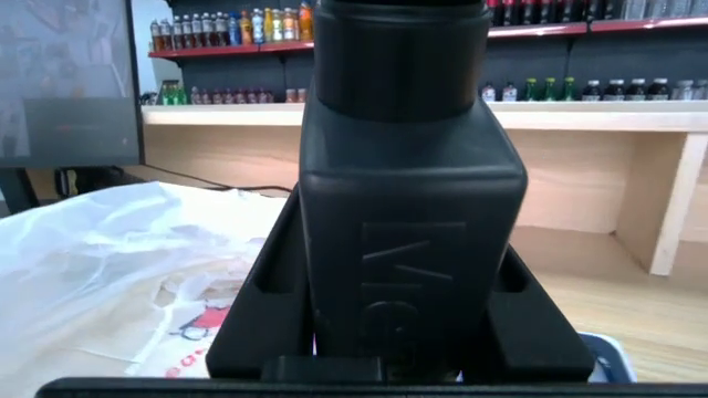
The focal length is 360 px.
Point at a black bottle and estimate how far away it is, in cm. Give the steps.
Pixel: (414, 178)
Opposite edges: (300, 190), (523, 192)
Size in pixels = sqrt((523 - 300)**2 + (192 - 190)**2) = 223 px
Actual size ~ 3.5 cm
Depth = focal length * actual size / size in pixels = 360 * 3.5 / 223 = 5.7 cm
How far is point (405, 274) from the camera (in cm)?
6.4
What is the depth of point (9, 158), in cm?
53.4
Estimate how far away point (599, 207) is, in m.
0.466
